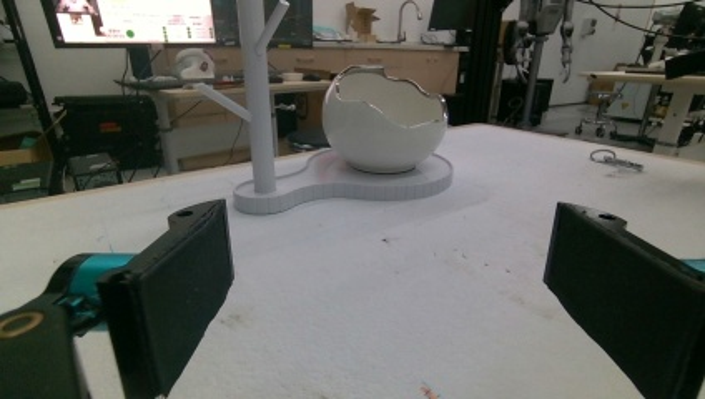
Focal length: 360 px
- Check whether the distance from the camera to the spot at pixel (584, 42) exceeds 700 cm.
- No.
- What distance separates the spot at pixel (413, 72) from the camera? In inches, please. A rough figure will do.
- It's 126 in away.
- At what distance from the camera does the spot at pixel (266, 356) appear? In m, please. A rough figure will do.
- It's roughly 0.17 m from the lens.
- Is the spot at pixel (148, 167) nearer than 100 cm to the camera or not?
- No.
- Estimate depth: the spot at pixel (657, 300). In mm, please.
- It's 62 mm away.
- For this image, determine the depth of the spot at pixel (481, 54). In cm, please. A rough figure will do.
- Approximately 145 cm.
